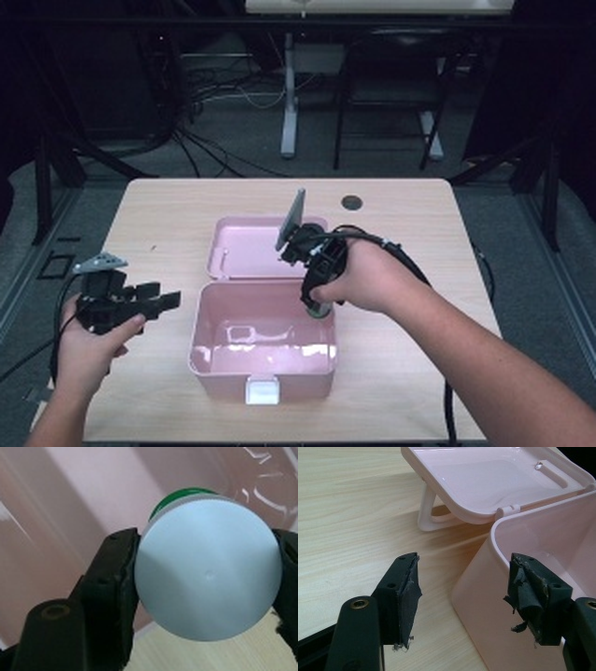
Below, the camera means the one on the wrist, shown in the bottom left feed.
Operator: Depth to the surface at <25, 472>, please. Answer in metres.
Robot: 0.266
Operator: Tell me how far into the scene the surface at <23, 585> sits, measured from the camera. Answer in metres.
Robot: 0.289
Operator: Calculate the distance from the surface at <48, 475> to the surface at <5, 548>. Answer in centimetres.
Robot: 7.0
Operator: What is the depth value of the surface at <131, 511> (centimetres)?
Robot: 27.0
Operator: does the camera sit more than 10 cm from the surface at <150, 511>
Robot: yep
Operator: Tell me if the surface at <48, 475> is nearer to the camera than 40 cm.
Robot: yep
